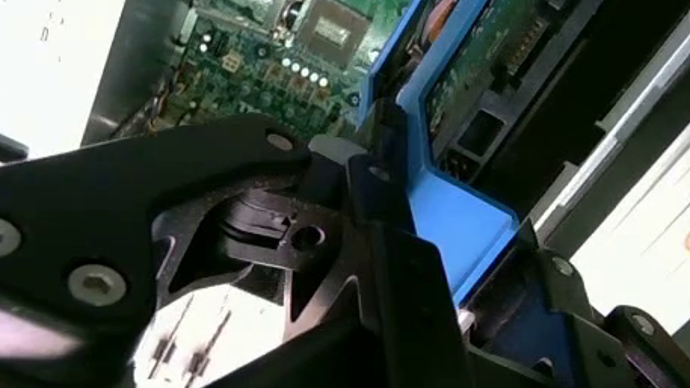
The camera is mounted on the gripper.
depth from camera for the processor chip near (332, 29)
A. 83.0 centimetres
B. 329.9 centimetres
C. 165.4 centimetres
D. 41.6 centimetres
D
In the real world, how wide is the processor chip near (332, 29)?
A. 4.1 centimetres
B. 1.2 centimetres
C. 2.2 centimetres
A
